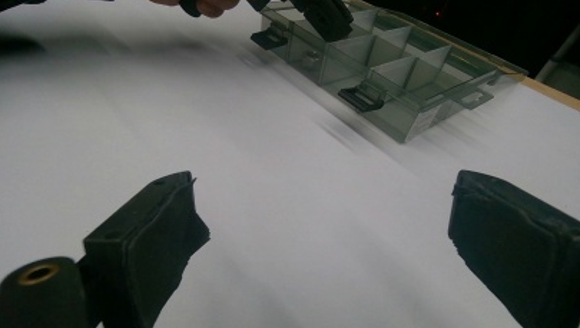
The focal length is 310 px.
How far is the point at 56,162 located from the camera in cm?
18.2

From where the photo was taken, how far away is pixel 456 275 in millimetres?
165

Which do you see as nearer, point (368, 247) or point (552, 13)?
point (368, 247)

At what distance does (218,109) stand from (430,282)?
0.185 m

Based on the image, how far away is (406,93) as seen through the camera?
0.721 ft

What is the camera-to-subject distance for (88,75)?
0.250m

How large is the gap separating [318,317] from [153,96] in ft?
0.650

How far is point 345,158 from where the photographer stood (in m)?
0.223

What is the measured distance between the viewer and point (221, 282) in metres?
0.144

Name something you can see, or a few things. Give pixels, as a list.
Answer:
- box (393, 73)

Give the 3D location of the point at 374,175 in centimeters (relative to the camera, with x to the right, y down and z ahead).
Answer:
(5.8, 0.8, 21.4)

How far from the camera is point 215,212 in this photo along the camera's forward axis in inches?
6.80

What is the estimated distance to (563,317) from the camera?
6.2cm

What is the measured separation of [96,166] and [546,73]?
1.741 metres

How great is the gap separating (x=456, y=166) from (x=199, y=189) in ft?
0.615

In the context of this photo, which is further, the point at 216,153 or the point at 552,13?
the point at 552,13

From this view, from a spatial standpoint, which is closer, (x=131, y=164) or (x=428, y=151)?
(x=131, y=164)

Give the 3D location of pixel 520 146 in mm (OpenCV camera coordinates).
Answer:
(202, -15, 269)
